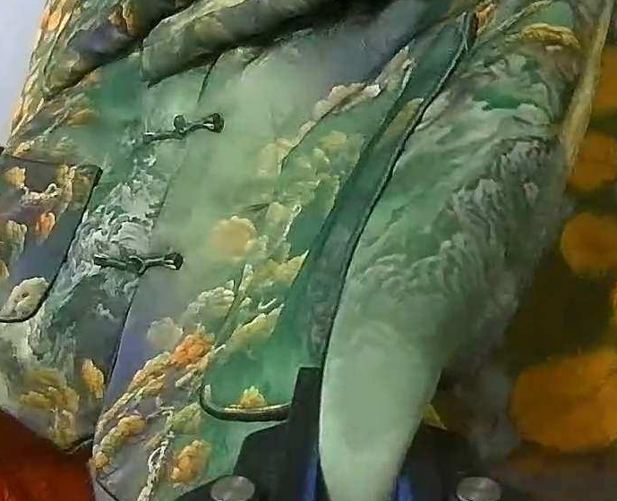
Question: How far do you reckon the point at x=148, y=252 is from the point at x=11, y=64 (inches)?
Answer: Just about 77.8 inches.

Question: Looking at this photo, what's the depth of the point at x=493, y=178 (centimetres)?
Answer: The depth is 12.4 centimetres.

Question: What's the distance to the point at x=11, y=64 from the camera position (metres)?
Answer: Roughly 1.823 metres.

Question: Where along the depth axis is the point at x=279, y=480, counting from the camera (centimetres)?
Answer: Looks like 8.5 centimetres.

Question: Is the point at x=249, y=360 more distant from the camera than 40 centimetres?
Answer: Nope.

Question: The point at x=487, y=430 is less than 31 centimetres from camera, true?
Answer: Yep.

